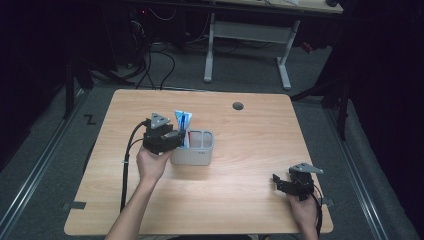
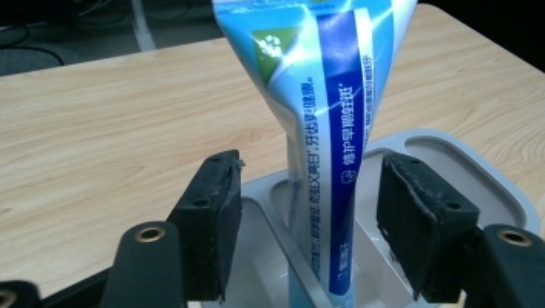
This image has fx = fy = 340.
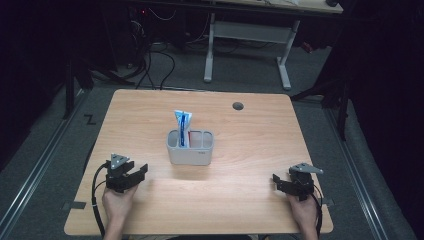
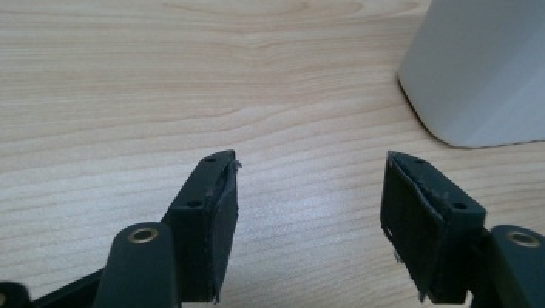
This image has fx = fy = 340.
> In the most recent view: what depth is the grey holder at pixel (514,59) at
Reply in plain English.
The depth of the grey holder at pixel (514,59) is 5.3 inches.
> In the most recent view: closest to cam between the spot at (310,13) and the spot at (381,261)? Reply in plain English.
Of the spot at (310,13) and the spot at (381,261), the one in front from the camera's view is the spot at (381,261).
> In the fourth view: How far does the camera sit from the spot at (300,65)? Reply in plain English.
The estimated depth of the spot at (300,65) from the camera is 7.9 inches.
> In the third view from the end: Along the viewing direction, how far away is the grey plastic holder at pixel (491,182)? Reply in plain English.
The z-distance from the camera to the grey plastic holder at pixel (491,182) is 6.4 inches.
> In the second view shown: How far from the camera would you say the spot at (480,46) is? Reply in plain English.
From where the picture was taken, the spot at (480,46) is about 18.8 inches away.
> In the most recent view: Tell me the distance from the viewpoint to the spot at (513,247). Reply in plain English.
Seen from the camera, the spot at (513,247) lies at a depth of 2.4 inches.
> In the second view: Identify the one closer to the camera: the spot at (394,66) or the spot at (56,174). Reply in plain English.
Of the spot at (394,66) and the spot at (56,174), the one in front from the camera's view is the spot at (56,174).
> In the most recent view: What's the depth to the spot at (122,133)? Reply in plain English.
From where the picture was taken, the spot at (122,133) is about 6.2 inches away.
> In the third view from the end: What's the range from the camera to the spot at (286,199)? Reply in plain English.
The camera sees the spot at (286,199) at a depth of 5.8 inches.
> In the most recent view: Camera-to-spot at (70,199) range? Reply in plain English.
The range from the camera to the spot at (70,199) is 5.4 inches.
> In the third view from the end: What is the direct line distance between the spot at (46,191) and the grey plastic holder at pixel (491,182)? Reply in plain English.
The Euclidean distance from the spot at (46,191) to the grey plastic holder at pixel (491,182) measures 12.0 inches.
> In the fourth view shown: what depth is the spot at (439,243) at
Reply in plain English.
Looking through the camera, the spot at (439,243) is about 2.8 inches away.
